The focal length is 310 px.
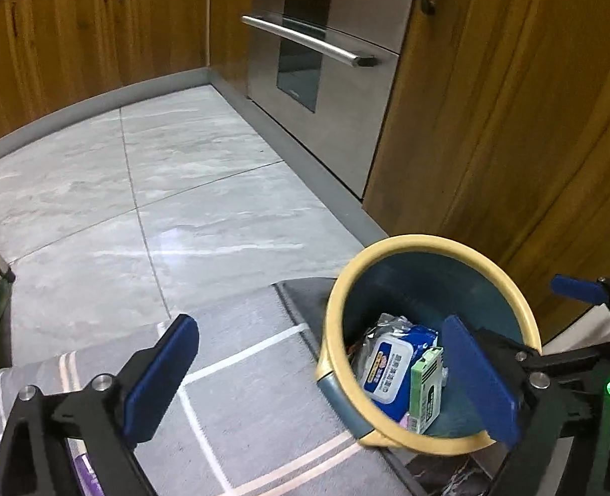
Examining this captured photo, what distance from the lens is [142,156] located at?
866 mm

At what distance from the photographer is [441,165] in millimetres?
418

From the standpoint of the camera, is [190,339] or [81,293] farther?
[81,293]

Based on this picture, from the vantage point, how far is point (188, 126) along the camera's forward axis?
1.000 meters

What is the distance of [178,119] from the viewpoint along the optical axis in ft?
3.396

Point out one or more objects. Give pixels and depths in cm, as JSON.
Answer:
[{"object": "grey checked rug", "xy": [242, 446], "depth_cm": 22.8}, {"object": "green medicine box", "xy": [427, 379], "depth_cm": 35.7}, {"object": "blue-and-white wipes pack", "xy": [387, 363], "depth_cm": 41.3}]

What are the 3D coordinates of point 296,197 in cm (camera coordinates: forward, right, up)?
(79.5, -2.3, 13.1)

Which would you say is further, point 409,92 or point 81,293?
point 81,293

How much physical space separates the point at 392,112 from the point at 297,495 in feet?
1.735

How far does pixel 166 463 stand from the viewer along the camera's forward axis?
0.675 feet

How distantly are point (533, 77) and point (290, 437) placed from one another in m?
0.455

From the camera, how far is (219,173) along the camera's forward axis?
83.7 cm

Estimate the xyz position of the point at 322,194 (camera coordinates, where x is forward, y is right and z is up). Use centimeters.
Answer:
(77.1, 4.5, 13.6)

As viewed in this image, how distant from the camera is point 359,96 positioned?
1.673 feet

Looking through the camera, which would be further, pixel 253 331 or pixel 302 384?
pixel 253 331

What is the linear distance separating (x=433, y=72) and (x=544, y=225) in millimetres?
260

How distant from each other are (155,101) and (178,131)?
1.155ft

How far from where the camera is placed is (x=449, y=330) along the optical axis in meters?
0.103
